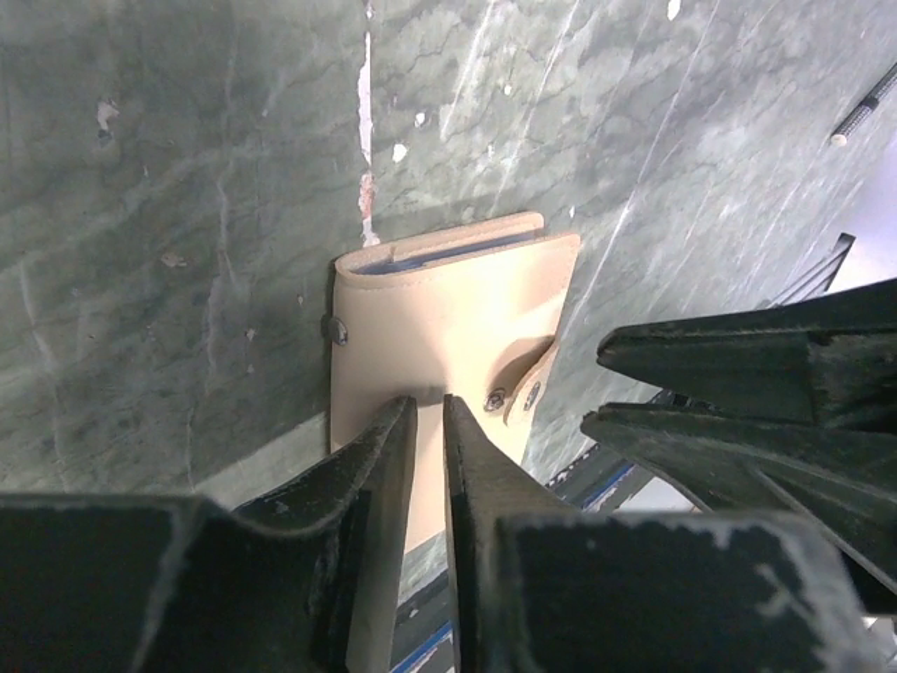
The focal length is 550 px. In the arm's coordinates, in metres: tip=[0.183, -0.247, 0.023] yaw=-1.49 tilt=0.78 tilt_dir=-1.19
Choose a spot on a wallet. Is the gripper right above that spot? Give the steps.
Wallet: pixel (450, 311)
Spot straight below the gripper: (439, 399)
Gap right in the picture ~ 0.005 m
Gap up in the picture ~ 0.028 m
Picture right, in the arm's axes = (cos(yaw), sin(yaw)) = (cos(-1.49), sin(-1.49)) = (0.081, -0.997)
Picture up, in the arm's axes = (-sin(yaw), cos(yaw)) = (0.997, 0.081)
Move = gap right * picture right + gap up * picture up = 0.005 * (0.081, -0.997) + 0.028 * (0.997, 0.081) = (0.028, -0.003) m
Target = tip + move = (0.183, -0.247) + (0.028, -0.003) = (0.211, -0.250) m
Length of the move = sqrt(0.028**2 + (-0.003)**2) = 0.028 m
Lined up (within 0.02 m)? 0.028 >= 0.02, so no
